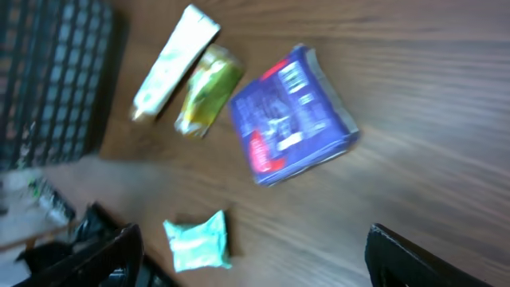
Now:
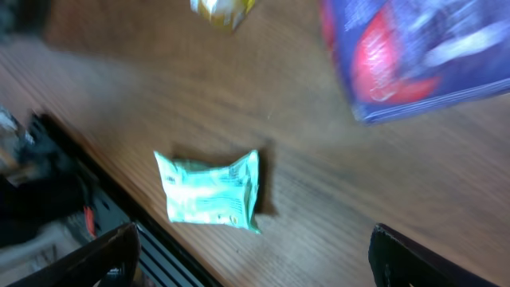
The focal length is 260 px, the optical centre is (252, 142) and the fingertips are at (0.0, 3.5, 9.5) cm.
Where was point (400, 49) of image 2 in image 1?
[266, 144]
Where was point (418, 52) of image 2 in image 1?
[273, 145]
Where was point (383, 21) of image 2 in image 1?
[256, 132]
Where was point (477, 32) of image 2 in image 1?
[292, 134]
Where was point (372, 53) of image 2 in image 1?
[255, 148]
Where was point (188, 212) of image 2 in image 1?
[186, 261]
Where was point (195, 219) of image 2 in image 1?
[191, 265]
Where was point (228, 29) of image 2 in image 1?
[198, 138]
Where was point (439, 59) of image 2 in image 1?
[282, 147]
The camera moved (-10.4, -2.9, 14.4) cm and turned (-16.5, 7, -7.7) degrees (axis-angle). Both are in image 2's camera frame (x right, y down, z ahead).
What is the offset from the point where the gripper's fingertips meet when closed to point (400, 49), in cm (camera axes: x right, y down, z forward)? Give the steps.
In image 1: (266, 144)
Lens distortion: small
With the camera's turn undone = (266, 144) rotated by (16.5, -7, 7.7) degrees = (239, 67)
Parallax in x = 239 - 400 = -161 px
Pixels from centre = 239 - 252 = -13 px
Depth = (focal length * move right - pixels from centre * move ahead) / parallax = (260 * (-10.4) - (-13) * 14.4) / (-161) = (-2704 - (-187.2)) / (-161) = -2516.8 / (-161) = 15.6 cm
Right of the camera ~ 9.0 cm
Down from the camera ~ -5.7 cm
Offset = (right, down, depth) - fingertips = (9.0, -5.7, 15.6) - (0.0, 3.5, 9.5) = (9.0, -9.2, 6.1) cm
Would the fingertips close on that exact spot? no
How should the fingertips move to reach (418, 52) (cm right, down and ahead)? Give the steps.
In image 1: (273, 145)
Lens distortion: small
With the camera's turn undone = (273, 145) rotated by (16.5, -7, 7.7) degrees = (246, 69)
Parallax in x = 246 - 418 = -172 px
Pixels from centre = 246 - 252 = -6 px
Depth = (focal length * move right - pixels from centre * move ahead) / parallax = (260 * (-10.4) - (-6) * 14.4) / (-172) = (-2704 - (-86.4)) / (-172) = -2617.6 / (-172) = 15.2 cm
Right of the camera = (x - centre x) * depth / focal length = (418 - 252) * 15.2 / 260 = 9.7 cm
Down from the camera = (y - centre y) * depth / focal length = (52 - 142) * 15.2 / 260 = -5.3 cm
Offset = (right, down, depth) - fingertips = (9.7, -5.3, 15.2) - (0.0, 3.5, 9.5) = (9.7, -8.8, 5.7) cm
Would the fingertips close on that exact spot? no
